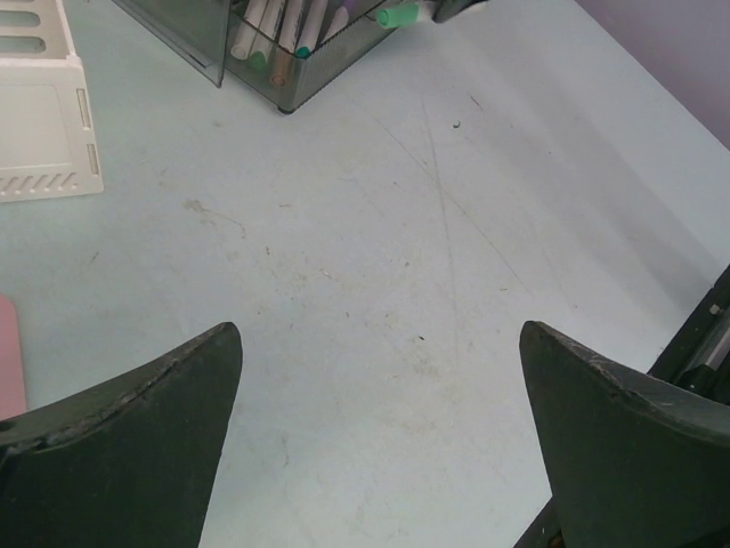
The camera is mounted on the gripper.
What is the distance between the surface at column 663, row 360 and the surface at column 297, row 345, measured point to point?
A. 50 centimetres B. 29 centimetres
B
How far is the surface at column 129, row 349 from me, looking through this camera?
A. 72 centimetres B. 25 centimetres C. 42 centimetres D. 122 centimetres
B
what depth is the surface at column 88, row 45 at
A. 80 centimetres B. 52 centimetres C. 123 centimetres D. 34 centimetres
D
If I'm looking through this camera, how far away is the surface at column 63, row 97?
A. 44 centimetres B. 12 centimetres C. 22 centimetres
C
